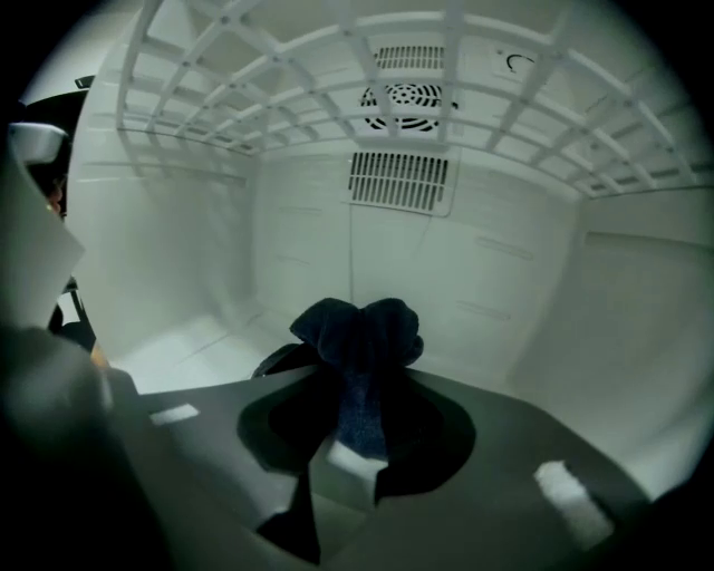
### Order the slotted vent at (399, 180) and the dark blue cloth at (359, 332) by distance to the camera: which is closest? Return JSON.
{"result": "dark blue cloth"}

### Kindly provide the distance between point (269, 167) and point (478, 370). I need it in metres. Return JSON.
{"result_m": 0.339}

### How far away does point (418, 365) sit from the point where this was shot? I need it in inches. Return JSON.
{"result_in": 6.7}

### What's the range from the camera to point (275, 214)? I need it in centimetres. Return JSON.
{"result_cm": 18.6}

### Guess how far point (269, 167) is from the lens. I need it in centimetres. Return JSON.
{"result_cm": 17.3}

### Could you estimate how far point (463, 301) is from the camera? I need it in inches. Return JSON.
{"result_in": 5.5}

